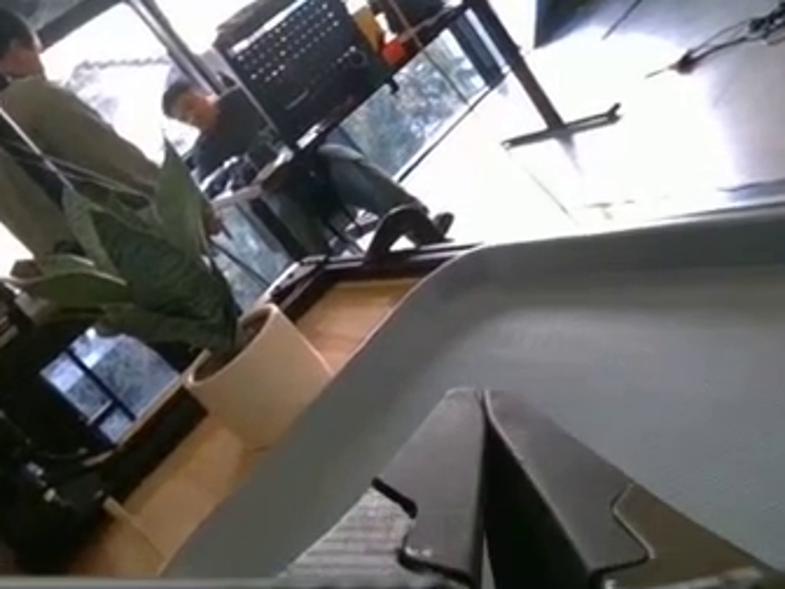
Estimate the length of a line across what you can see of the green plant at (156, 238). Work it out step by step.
Physical size ≈ 13.5 cm
Endpoints: (119, 329), (185, 167)
Size in pixels = √((185 − 119)² + (329 − 167)²) = 175 px
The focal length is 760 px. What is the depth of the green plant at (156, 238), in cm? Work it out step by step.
Depth = focal length × physical size ÷ size in pixels = 760 × 13.5 ÷ 175 = 58.6 cm
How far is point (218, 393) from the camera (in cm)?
58.0
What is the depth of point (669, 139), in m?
2.715
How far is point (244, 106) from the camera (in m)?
2.436
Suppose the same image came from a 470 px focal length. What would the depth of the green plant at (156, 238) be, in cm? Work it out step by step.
Depth = focal length × physical size ÷ size in pixels = 470 × 13.5 ÷ 175 = 36.3 cm
